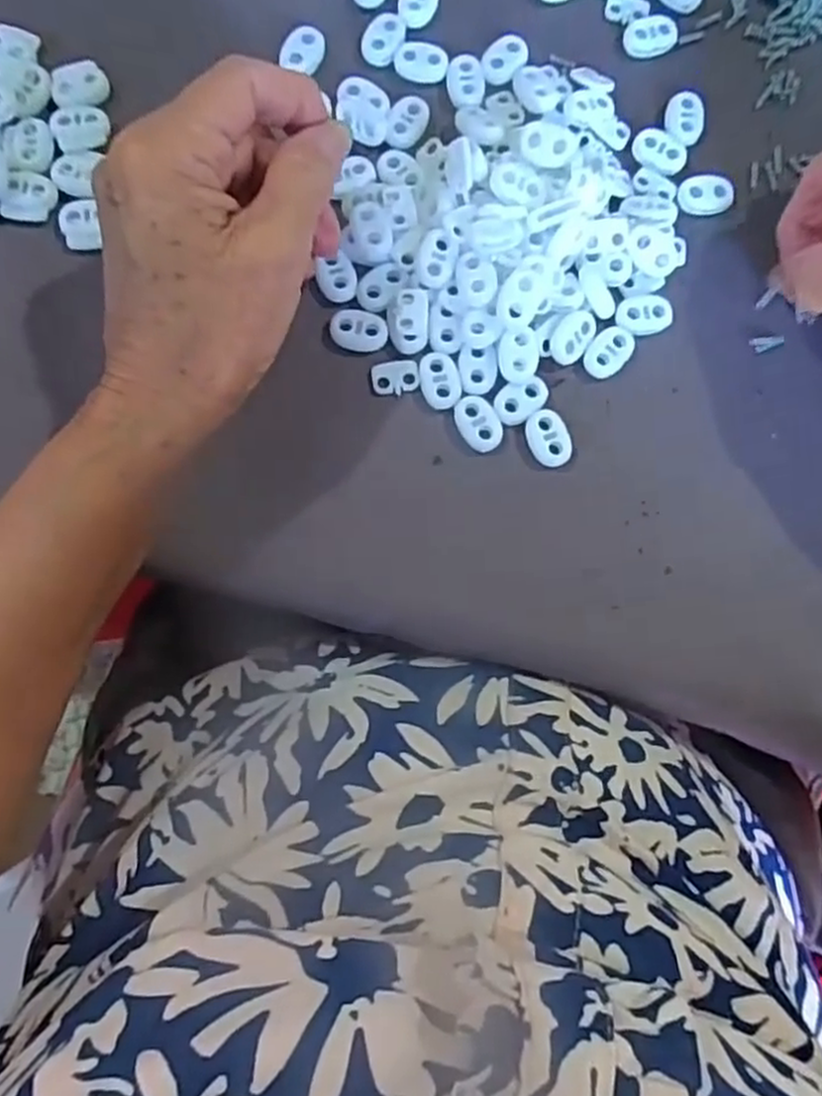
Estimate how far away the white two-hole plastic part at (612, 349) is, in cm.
28.9
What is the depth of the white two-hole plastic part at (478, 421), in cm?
28.3
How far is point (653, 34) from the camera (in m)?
0.31
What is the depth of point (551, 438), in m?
0.28
